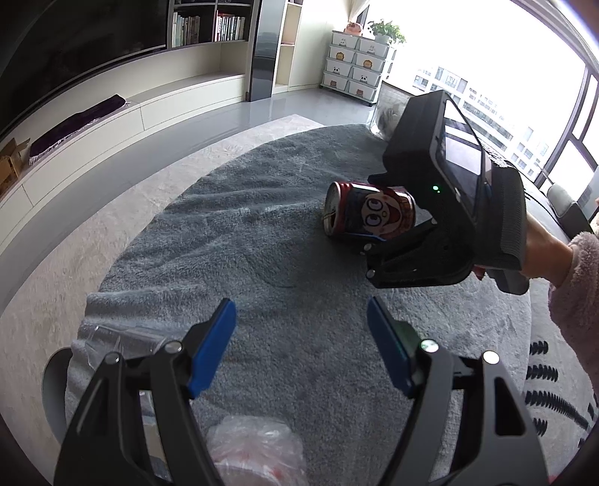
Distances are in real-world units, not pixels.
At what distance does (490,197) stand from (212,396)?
23.9cm

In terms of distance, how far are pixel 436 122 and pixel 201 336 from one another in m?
0.154

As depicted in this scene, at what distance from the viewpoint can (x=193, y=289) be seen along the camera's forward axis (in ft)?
0.617

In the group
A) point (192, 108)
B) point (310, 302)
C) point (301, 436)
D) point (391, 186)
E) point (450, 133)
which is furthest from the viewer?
point (192, 108)

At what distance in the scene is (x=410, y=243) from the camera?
0.166 m

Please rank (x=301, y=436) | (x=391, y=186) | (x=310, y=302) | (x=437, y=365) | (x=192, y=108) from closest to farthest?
1. (x=437, y=365)
2. (x=301, y=436)
3. (x=310, y=302)
4. (x=391, y=186)
5. (x=192, y=108)

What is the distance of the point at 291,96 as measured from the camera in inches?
72.31

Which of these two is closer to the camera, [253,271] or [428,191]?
[428,191]

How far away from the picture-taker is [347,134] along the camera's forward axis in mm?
438

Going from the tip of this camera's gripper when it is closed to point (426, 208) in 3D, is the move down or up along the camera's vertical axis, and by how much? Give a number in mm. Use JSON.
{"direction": "up", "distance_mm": 55}

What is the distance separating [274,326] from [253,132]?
1.291 metres

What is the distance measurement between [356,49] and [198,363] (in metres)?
2.673

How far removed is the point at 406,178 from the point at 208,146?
121.4 centimetres

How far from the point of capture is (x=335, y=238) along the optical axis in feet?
0.823

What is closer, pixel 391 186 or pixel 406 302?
pixel 406 302

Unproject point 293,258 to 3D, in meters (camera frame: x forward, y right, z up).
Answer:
(0.228, -0.007, -0.015)

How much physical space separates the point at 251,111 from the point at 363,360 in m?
1.757

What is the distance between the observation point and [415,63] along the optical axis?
1.827 m

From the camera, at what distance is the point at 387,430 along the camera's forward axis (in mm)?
133

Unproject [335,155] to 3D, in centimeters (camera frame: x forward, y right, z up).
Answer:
(37.0, 5.9, 15.1)

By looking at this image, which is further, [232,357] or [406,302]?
[406,302]

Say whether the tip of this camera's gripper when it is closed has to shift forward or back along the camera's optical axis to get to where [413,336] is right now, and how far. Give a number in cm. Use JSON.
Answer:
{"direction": "back", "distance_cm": 5.1}

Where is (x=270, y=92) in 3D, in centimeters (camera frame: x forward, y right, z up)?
(170.2, -26.9, 133.2)

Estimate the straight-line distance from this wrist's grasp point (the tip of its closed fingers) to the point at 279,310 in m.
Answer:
0.068

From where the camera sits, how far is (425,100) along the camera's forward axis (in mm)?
107

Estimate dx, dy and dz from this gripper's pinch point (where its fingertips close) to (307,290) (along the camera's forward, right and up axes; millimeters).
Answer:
(78, 6, -9)

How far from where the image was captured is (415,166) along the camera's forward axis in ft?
0.323
